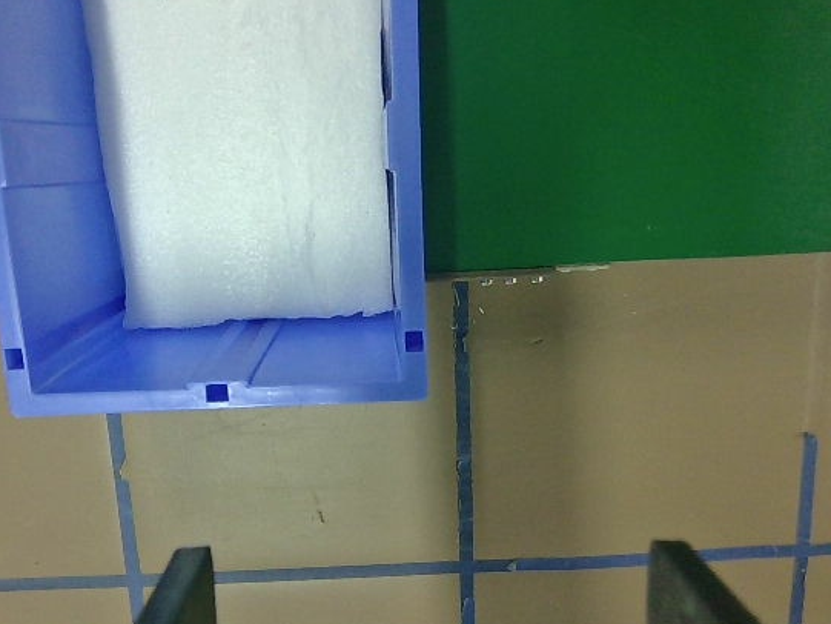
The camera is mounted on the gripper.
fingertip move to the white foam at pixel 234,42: left: 9.2 centimeters; up: 17.9 centimeters; forward: 26.9 centimeters
